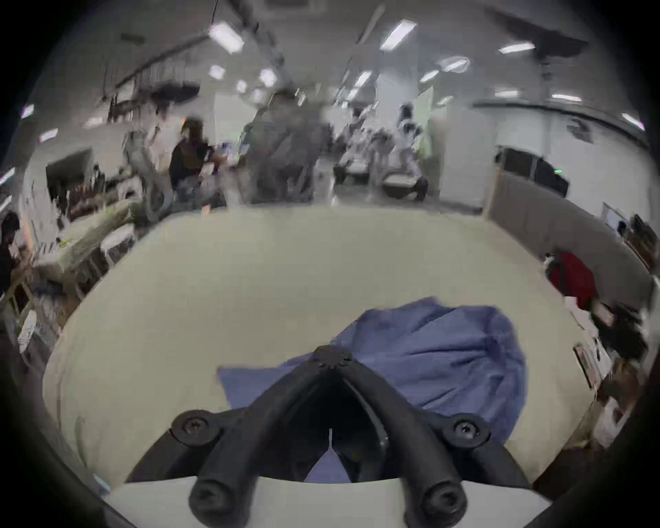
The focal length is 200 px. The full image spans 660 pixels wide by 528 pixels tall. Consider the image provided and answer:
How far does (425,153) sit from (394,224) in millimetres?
3088

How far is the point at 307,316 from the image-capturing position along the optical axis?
376 mm

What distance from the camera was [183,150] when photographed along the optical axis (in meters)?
1.042

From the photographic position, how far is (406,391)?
212mm

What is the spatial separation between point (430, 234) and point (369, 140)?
309.7 cm

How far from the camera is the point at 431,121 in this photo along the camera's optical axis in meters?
2.581

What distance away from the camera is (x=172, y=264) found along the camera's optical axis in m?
0.506

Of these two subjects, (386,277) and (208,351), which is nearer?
(208,351)

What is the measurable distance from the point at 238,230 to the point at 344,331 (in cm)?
58.4

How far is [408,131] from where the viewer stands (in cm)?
221.0

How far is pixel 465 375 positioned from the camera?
23.7 cm

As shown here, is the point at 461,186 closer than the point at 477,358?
No

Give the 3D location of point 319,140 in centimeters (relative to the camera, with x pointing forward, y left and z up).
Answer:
(97.2, 6.5, 70.5)

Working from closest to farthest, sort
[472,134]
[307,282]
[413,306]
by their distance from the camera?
1. [413,306]
2. [307,282]
3. [472,134]

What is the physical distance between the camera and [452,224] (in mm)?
850

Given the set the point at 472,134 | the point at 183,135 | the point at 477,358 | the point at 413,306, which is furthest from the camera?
the point at 472,134

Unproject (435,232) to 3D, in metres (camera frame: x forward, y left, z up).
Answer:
(0.748, -0.442, 0.137)

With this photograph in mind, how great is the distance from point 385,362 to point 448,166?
328.8 cm

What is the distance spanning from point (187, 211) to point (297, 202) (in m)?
0.848

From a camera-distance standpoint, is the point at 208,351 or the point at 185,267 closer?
the point at 208,351

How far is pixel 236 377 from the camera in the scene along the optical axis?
256 millimetres

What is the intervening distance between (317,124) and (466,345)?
1117 millimetres

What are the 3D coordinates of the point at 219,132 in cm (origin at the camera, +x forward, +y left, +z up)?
(468.6, 357.5, 423.0)
